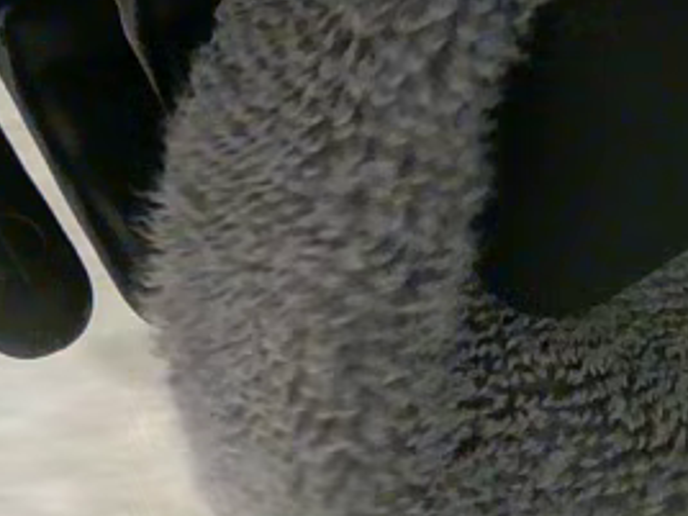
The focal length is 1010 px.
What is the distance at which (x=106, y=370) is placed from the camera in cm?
53.1

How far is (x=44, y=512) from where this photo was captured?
50.7 centimetres

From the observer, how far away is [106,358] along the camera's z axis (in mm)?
532

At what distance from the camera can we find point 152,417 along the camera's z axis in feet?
1.77

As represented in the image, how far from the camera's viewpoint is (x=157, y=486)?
535 millimetres
